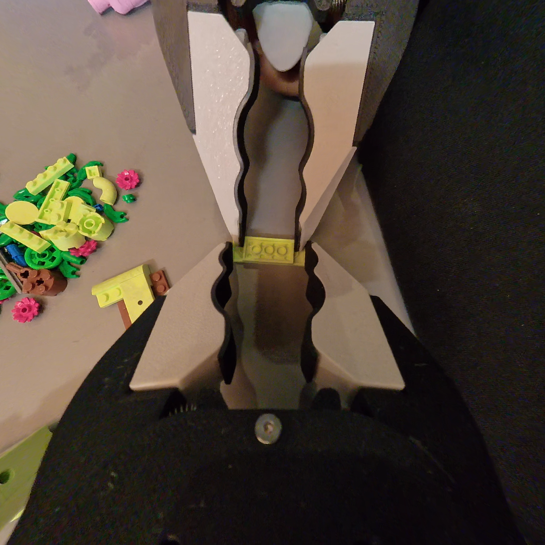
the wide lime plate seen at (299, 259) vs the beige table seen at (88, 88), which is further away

the beige table

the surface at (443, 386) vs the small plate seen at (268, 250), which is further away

the small plate seen at (268, 250)

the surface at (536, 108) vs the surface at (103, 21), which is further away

the surface at (103, 21)

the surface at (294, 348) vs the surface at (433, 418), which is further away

the surface at (294, 348)

